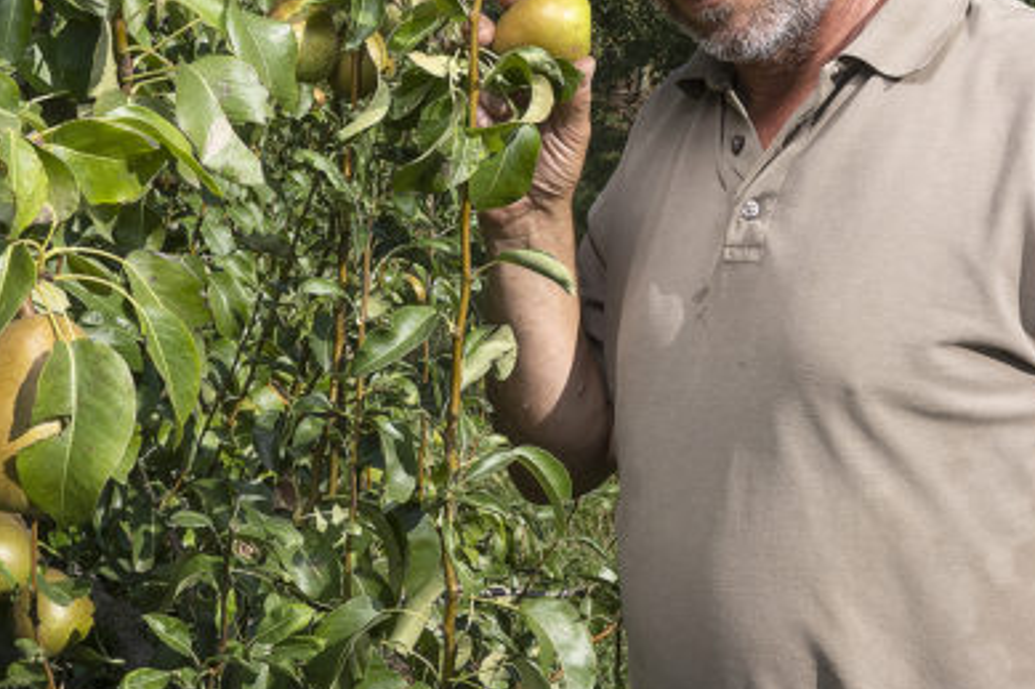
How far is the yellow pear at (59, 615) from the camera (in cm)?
168.1
